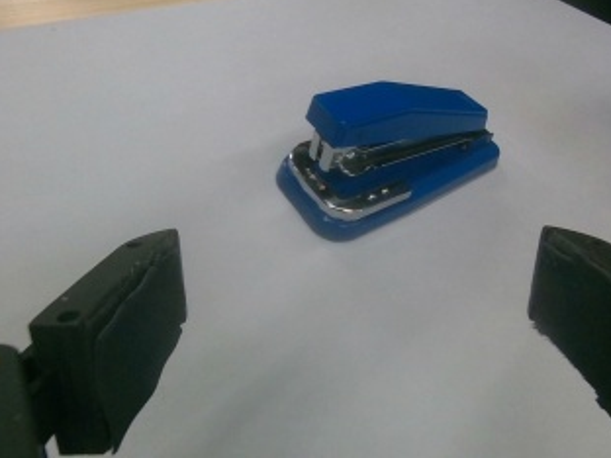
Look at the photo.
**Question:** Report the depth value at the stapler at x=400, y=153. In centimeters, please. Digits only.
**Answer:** 21.7

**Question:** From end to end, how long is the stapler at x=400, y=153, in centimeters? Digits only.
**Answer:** 11.4

